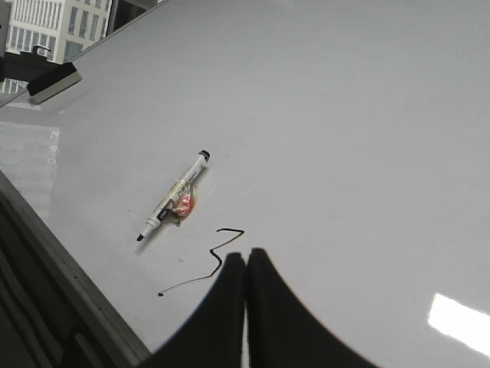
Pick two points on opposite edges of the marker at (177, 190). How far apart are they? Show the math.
Actual size ≈ 14.2 cm
Endpoints: (138, 241), (207, 152)
Apparent size = sqrt((207 - 138)^2 + (241 - 152)^2) = 113 px
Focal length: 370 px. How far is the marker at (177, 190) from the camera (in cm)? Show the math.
Depth = focal length * actual size / apparent size = 370 * 14.2 / 113 = 46.5 cm
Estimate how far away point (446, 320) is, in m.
0.28
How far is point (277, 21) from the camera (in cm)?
71.2
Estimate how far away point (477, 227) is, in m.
0.32
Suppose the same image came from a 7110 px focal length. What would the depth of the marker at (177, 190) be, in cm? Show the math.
Depth = focal length * actual size / apparent size = 7110 * 14.2 / 113 = 893.5 cm
